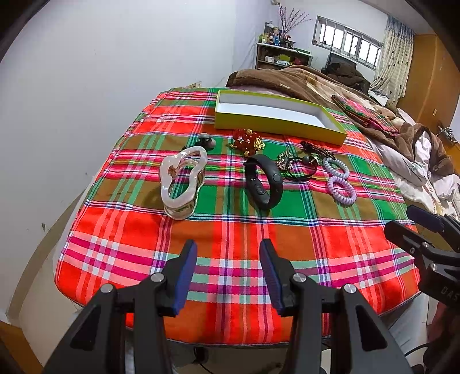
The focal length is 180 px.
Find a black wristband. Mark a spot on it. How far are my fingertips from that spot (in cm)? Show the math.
Where the fingertips would meet: pixel (226, 244), depth ≈ 13.1 cm
Black wristband: pixel (266, 201), depth ≈ 19.5 cm
Ahead = object depth - fingertip depth = 19.5 - 13.1 = 6.4 cm
Right of the fingertips ≈ 4.4 cm
Down from the fingertips ≈ -3.0 cm
Straight-line distance = √(ahead² + right² + down²) = √(6.4² + 4.4² + (-3.0)²) = 8.3 cm
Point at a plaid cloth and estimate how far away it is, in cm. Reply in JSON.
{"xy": [123, 238], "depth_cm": 16.2}
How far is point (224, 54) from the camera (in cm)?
127.4
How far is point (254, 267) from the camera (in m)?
0.16
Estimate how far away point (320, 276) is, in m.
0.15
